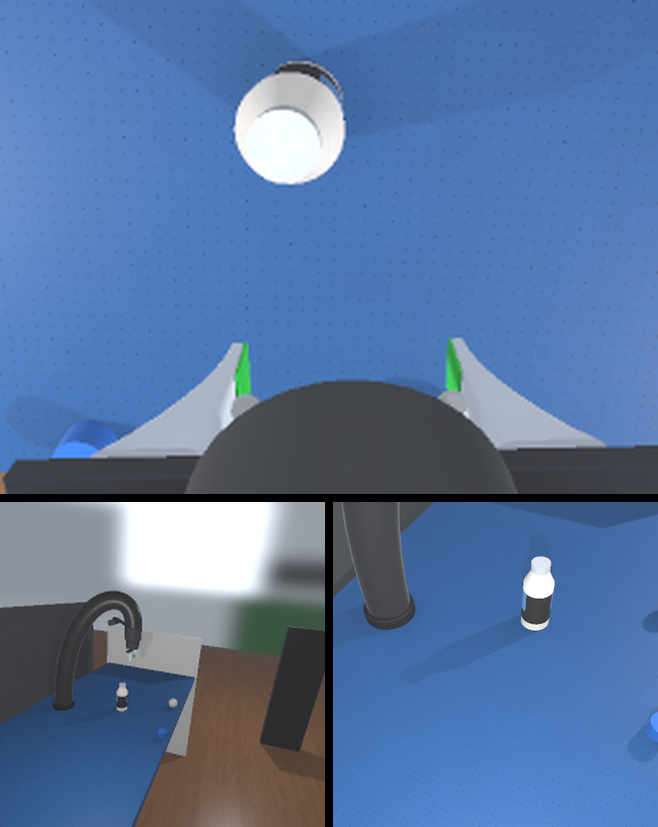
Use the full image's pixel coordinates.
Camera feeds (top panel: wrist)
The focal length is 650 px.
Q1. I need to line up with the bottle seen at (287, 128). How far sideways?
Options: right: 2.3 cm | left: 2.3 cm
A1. left: 2.3 cm

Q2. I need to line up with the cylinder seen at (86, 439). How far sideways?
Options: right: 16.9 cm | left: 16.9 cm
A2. left: 16.9 cm

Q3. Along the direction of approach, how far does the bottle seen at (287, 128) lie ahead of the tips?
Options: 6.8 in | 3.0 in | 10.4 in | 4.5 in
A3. 4.5 in

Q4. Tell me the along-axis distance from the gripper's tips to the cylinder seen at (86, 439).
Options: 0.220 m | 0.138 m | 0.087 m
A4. 0.220 m

